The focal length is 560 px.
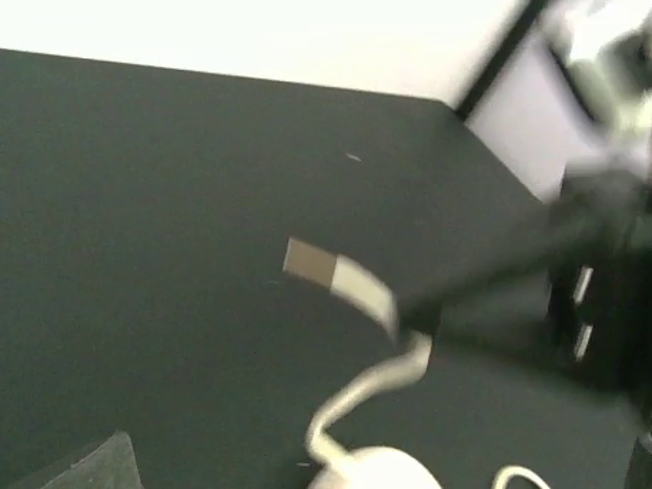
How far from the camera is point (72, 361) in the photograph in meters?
0.338

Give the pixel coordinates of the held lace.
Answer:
(363, 389)

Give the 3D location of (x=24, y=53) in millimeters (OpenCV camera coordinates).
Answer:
(-268, -170, 535)

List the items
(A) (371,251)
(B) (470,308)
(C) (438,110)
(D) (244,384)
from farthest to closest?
(C) (438,110), (A) (371,251), (D) (244,384), (B) (470,308)

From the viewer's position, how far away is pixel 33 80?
513 mm

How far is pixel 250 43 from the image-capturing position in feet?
2.124

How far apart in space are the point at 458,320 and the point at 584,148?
2.341 feet

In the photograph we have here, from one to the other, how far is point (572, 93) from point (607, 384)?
3.73 inches

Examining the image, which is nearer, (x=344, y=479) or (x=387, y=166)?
(x=344, y=479)

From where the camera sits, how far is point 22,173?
43.0 centimetres

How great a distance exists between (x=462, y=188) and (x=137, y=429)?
0.528m

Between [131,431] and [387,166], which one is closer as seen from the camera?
[131,431]

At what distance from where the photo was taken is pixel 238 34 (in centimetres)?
63.1

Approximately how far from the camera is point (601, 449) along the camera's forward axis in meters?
0.472

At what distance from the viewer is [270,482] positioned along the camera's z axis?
0.330 m

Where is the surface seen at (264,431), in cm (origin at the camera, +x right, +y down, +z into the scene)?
(-3.9, 11.9, 35.4)

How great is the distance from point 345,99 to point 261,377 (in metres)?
0.485

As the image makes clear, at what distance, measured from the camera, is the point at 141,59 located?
1.945 ft
